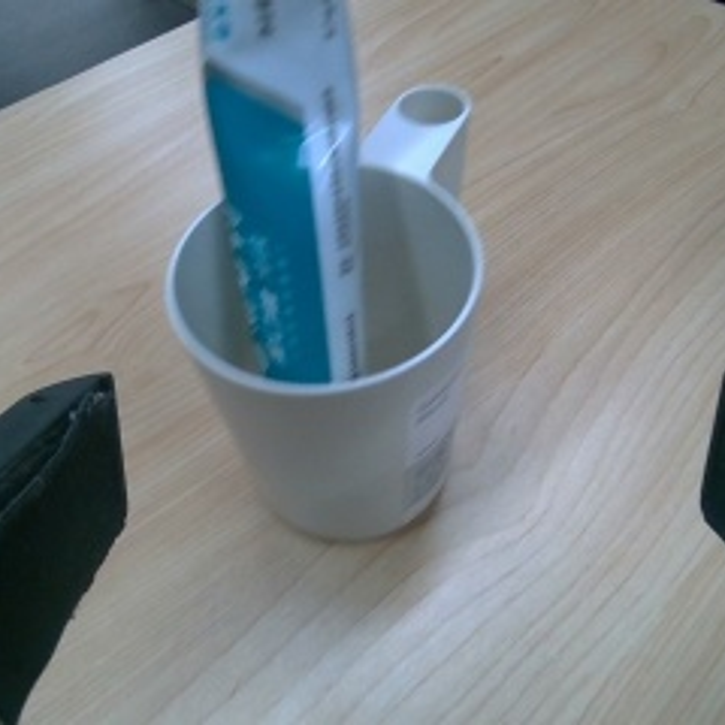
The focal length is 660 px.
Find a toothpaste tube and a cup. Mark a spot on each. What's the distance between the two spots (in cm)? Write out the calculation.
Toothpaste tube: at (276, 40), depth ≈ 14.5 cm
Cup: at (342, 445), depth ≈ 15.6 cm
Gap in the image plane ≈ 9.2 cm
Depth gap = 15.6 - 14.5 = 1.1 cm
Straight-line distance = sqrt(gap in the image plane^2 + depth gap^2) = sqrt(9.2^2 + 1.1^2) = 9.3 cm
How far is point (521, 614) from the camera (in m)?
0.200
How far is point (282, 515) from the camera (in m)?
0.217
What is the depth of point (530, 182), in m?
0.316
